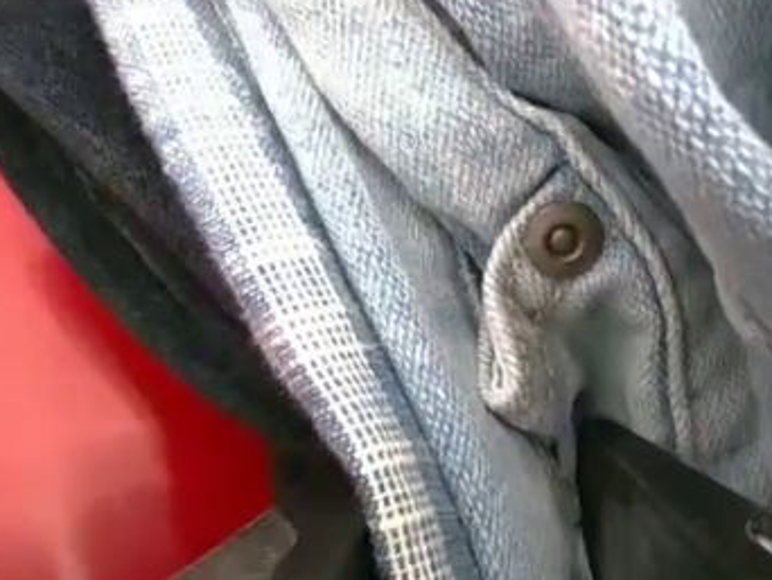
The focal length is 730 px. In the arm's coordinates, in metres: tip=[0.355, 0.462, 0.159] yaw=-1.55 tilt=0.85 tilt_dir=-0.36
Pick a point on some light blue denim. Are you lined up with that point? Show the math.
Light blue denim: at (475, 578)
Where the gripper would land if lowered vertically: (493, 455)
Gap right in the picture: about -0.011 m
Gap up in the picture: about -0.019 m
Picture right, in the arm's axes = (cos(yaw), sin(yaw)) = (cos(-1.55), sin(-1.55)) = (0.021, -1.000)
Picture up, in the arm's axes = (-sin(yaw), cos(yaw)) = (1.000, 0.021)
Move = gap right * picture right + gap up * picture up = -0.011 * (0.021, -1.000) + (-0.019) * (1.000, 0.021) = (-0.019, 0.011) m
Goal = tip + move = (0.355, 0.462) + (-0.019, 0.011) = (0.336, 0.473) m
Length of the move = sqrt((-0.019)^2 + 0.011^2) = 0.022 m
Lined up (within 0.02 m)? 0.022 >= 0.02, so no
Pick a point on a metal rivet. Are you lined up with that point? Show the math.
Metal rivet: at (558, 238)
Where the gripper would land if lowered vertically: (493, 455)
Gap right in the picture: about -0.005 m (measured parallel to the ground, though from here the point appears right of the landing spot)
Gap up in the picture: about 0.021 m
Picture right, in the arm's axes = (cos(yaw), sin(yaw)) = (cos(-1.55), sin(-1.55)) = (0.021, -1.000)
Picture up, in the arm's axes = (-sin(yaw), cos(yaw)) = (1.000, 0.021)
Move = gap right * picture right + gap up * picture up = -0.005 * (0.021, -1.000) + 0.021 * (1.000, 0.021) = (0.021, 0.005) m
Goal = tip + move = (0.355, 0.462) + (0.021, 0.005) = (0.376, 0.467) m
Length of the move = sqrt(0.021^2 + 0.005^2) = 0.022 m
Lined up (within 0.02 m)? 0.022 >= 0.02, so no
